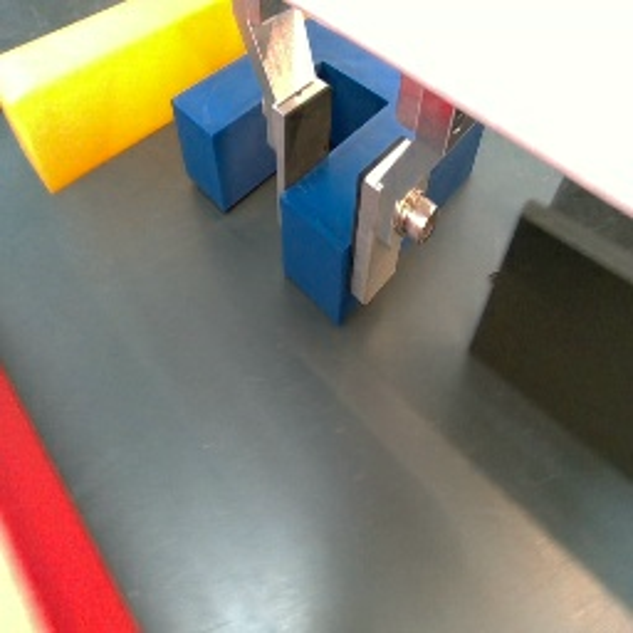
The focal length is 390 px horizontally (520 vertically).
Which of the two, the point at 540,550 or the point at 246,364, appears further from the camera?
the point at 246,364

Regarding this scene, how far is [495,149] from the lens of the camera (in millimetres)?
201

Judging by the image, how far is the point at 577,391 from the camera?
11.6 centimetres

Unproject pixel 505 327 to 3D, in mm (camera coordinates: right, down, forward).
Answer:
(63, 2, 124)

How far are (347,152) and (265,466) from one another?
105mm

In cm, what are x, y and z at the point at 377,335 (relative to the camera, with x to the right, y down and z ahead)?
(2.6, 0.4, 14.6)

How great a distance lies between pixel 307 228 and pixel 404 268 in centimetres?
4.3

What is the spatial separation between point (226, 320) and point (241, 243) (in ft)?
0.106

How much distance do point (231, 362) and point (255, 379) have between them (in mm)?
11

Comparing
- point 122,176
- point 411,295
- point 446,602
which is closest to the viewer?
point 446,602

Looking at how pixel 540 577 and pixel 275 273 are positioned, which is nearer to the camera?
pixel 540 577

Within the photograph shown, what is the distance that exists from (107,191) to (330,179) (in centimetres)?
11.4

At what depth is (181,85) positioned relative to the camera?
0.215 metres

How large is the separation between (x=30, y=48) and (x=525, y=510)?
25.2 cm

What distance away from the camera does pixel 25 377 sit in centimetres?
14.0

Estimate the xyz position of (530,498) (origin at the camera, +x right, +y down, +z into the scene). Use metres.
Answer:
(0.067, 0.041, 0.116)

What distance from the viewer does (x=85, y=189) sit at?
0.631 feet

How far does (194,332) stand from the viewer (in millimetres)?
148

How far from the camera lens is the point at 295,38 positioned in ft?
0.443

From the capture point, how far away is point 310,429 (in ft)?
0.421

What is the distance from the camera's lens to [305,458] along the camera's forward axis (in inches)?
4.87

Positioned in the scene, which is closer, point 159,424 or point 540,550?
point 540,550

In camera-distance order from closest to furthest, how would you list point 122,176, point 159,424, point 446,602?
point 446,602 < point 159,424 < point 122,176
